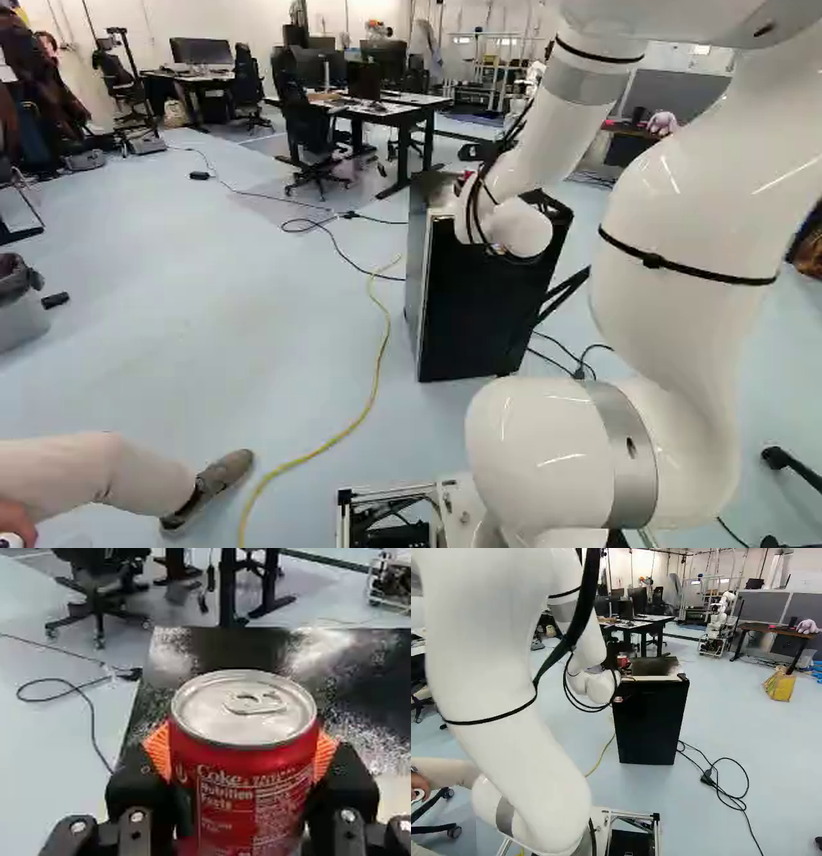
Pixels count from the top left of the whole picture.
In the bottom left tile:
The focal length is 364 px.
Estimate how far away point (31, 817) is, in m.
1.159
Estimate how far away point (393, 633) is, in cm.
62.6
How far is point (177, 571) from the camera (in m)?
3.454
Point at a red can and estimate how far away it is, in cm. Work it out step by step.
Position in the image: (244, 816)
Endpoints: (179, 803), (304, 803)
Span in the image = 304 − 179 = 125 px
Actual span ≈ 4.6 cm
Depth = focal length × actual span / span in the image = 364 × 4.6 / 125 = 13.4 cm
